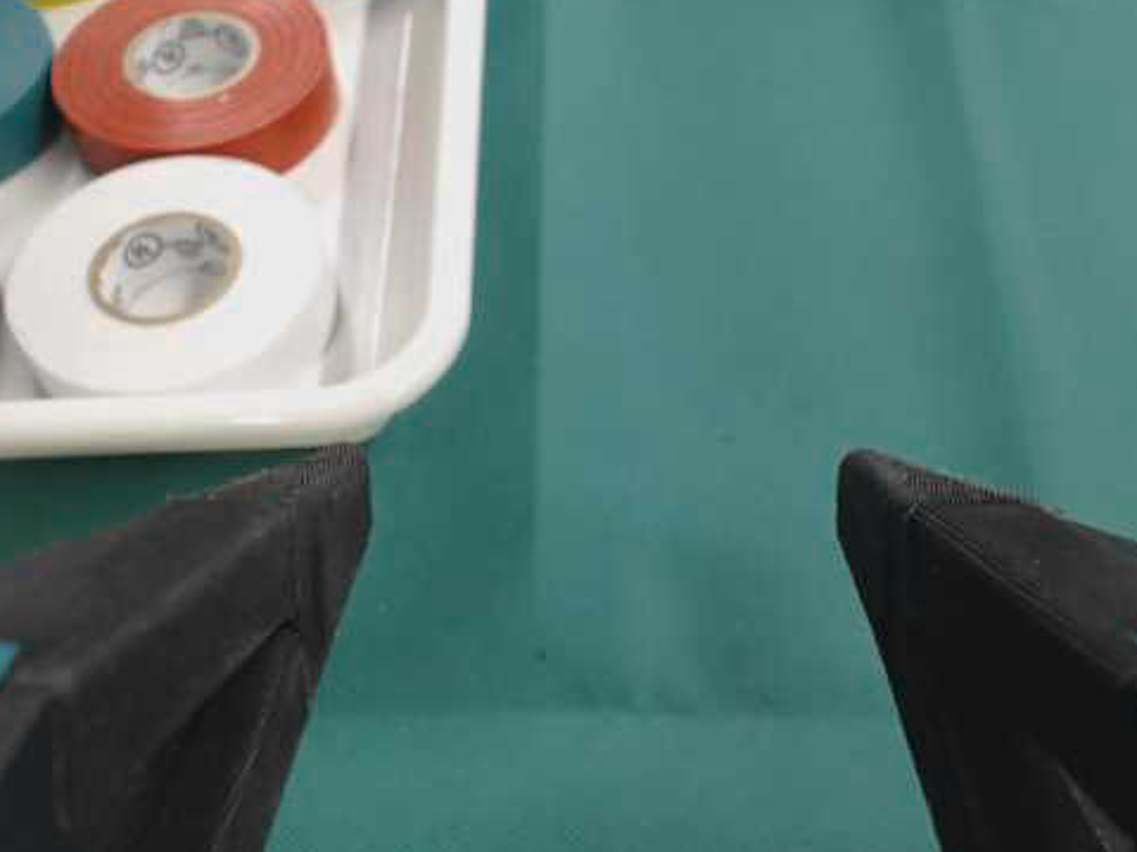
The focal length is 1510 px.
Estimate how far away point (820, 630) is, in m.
0.318
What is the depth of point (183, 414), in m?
0.311
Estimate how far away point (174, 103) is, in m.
0.397
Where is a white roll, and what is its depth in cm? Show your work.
Location: (181, 274)
Edges: (9, 281), (332, 269)
Size in the image = √((332 - 9)² + (281 - 269)²) = 323 px
Actual size ≈ 7.7 cm
Depth = focal length × actual size / size in the image = 1510 × 7.7 / 323 = 36.0 cm
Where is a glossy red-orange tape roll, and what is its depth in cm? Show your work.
Location: (212, 60)
Edges: (53, 72), (333, 72)
Size in the image = 333 - 53 = 280 px
Actual size ≈ 7.6 cm
Depth = focal length × actual size / size in the image = 1510 × 7.6 / 280 = 41.0 cm
